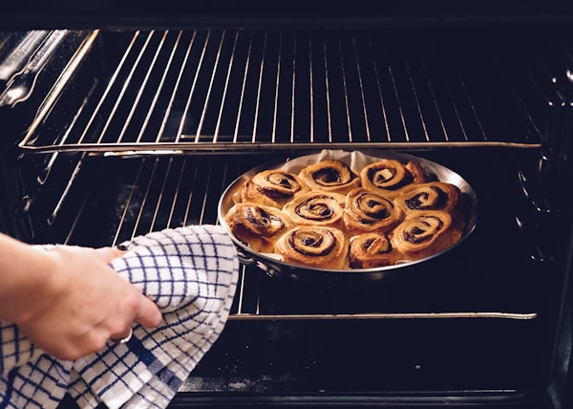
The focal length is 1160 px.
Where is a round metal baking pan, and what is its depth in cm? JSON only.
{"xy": [346, 157], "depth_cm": 123.1}
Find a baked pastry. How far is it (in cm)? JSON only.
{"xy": [425, 234], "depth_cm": 108.6}
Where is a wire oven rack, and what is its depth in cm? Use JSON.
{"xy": [290, 94], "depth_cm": 128.3}
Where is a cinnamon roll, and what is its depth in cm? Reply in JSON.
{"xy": [314, 247], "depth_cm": 108.3}
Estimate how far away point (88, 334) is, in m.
0.85
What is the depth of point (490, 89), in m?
1.23
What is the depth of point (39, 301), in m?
0.83
